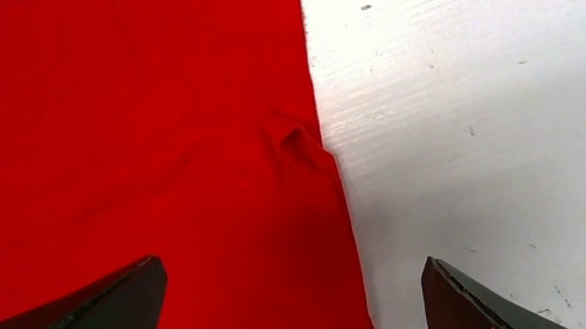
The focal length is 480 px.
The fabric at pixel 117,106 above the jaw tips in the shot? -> yes
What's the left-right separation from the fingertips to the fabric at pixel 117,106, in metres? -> 0.088 m to the left
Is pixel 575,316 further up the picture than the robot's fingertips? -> no
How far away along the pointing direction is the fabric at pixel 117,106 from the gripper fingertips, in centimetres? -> 10.4 cm
